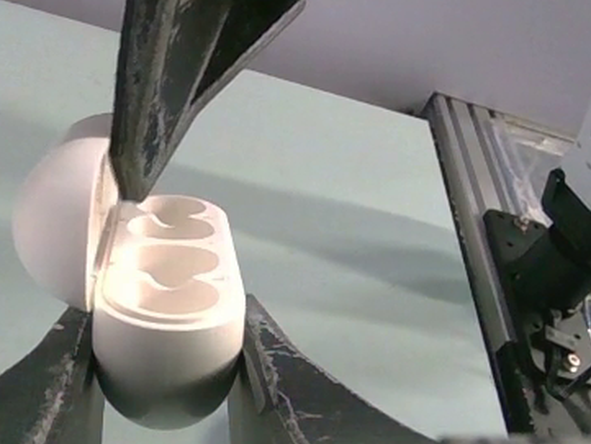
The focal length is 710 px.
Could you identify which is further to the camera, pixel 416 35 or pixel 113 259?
pixel 416 35

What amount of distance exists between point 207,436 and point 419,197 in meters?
0.381

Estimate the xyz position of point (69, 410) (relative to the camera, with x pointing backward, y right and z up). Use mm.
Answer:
(-83, -28, -23)

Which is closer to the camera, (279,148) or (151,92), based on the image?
(151,92)

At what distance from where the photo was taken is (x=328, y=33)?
2.795 ft

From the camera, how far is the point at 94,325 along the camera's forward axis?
0.378 ft

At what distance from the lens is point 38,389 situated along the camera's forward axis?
89 millimetres

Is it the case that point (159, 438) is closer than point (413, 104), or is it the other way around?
point (159, 438)

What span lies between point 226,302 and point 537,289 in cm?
60.0

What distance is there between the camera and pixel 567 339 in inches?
25.54

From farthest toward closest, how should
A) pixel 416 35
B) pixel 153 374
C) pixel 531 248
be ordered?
1. pixel 416 35
2. pixel 531 248
3. pixel 153 374

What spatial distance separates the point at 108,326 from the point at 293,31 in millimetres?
783

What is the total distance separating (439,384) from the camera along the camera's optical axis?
1.905 ft

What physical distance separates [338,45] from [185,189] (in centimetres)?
33.4

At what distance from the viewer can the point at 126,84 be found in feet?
0.387

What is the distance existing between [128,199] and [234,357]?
34 millimetres

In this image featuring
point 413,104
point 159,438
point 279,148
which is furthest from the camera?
point 413,104

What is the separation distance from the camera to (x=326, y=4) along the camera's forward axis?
0.826m

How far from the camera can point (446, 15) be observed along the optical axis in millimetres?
848

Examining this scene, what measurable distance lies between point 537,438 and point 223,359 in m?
0.521

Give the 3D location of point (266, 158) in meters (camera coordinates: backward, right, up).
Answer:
(-0.702, -0.032, 0.063)

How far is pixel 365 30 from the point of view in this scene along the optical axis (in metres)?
0.853

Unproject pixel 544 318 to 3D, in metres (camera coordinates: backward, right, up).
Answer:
(-0.661, 0.213, -0.085)
